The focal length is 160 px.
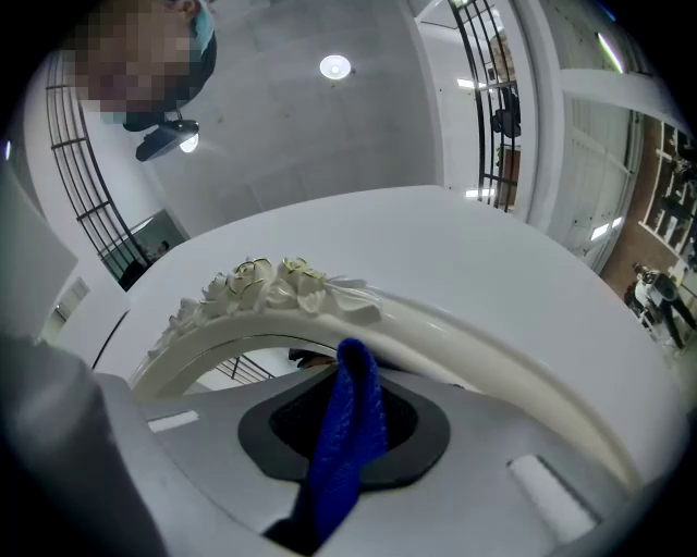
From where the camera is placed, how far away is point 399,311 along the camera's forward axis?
0.331ft

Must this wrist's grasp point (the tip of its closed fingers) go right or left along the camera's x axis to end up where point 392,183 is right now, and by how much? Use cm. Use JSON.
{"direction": "right", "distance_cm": 108.9}

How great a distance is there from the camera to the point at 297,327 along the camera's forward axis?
0.436 ft

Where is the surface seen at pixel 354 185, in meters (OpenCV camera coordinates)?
(0.167, -2.234, 3.465)

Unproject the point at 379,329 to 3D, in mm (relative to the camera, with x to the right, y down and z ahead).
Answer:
(20, 29, 98)

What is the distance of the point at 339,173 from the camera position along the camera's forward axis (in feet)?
10.618

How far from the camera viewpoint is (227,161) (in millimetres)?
2580

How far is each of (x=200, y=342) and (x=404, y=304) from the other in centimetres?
22.3

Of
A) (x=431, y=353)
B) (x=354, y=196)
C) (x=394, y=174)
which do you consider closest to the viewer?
(x=431, y=353)

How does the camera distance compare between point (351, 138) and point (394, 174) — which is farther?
point (394, 174)

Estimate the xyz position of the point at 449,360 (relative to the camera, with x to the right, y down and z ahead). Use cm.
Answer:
(5.2, 4.0, 7.2)

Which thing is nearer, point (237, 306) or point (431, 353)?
point (431, 353)

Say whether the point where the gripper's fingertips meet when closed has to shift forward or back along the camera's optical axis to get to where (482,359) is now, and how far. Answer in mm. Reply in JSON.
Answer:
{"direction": "back", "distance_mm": 41}

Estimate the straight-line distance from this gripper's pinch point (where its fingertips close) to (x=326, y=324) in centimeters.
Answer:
2.5

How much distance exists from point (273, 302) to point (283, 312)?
1.4cm

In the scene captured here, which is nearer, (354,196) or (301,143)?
(354,196)

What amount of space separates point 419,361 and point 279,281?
0.128 metres

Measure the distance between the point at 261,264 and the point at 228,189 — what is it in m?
4.407

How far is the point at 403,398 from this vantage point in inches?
2.63

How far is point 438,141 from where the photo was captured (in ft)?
8.566

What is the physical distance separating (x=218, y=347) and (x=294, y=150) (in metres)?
3.930

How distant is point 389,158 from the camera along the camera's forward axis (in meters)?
3.086

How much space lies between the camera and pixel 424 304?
0.103 metres

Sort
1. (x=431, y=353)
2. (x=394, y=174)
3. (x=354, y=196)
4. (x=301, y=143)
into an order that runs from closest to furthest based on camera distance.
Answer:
(x=431, y=353) → (x=354, y=196) → (x=301, y=143) → (x=394, y=174)

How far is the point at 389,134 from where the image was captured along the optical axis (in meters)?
2.722

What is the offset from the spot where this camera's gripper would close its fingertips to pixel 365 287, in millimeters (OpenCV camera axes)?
(21, -49, 18)

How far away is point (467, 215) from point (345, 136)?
3746mm
